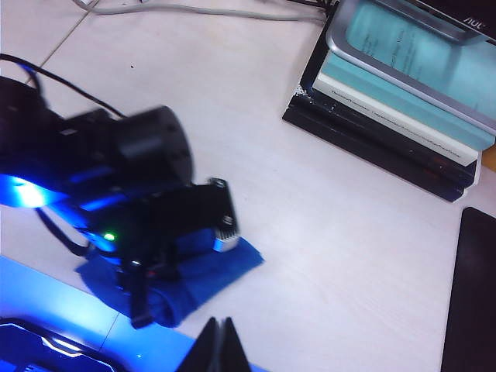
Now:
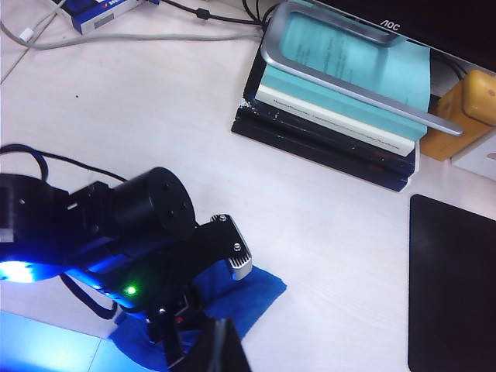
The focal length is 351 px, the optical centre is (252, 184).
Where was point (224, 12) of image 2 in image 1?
out of view
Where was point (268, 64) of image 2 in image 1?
[331, 52]
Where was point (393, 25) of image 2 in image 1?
[477, 24]
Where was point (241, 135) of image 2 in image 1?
[292, 124]
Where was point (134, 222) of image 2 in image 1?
moved
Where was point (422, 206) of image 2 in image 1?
[474, 220]
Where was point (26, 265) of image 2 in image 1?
moved
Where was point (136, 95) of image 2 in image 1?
[189, 71]
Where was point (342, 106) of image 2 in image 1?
[405, 105]
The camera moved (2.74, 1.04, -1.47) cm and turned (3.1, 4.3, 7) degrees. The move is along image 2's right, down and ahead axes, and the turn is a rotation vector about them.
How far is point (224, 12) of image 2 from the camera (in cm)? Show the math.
Same point in image 1: out of view, so can't triangulate
Depth ~ 66.5 cm
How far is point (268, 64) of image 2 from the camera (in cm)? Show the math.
Same point in image 1: (331, 52)
Lens distortion: small
Without the rotation = (331, 52) rotated by (-3.1, -4.3, -7) degrees = (288, 68)
Disparity in x = 288 - 268 = 20 px
Pixels from centre = 288 - 252 = 36 px
Depth = (focal length * move right - pixels from centre * move ahead) / disparity = (351 * 2.74 - 36 * (-1.47)) / 20 = (961.74 - (-52.92)) / 20 = 1014.66 / 20 = 50.7 cm
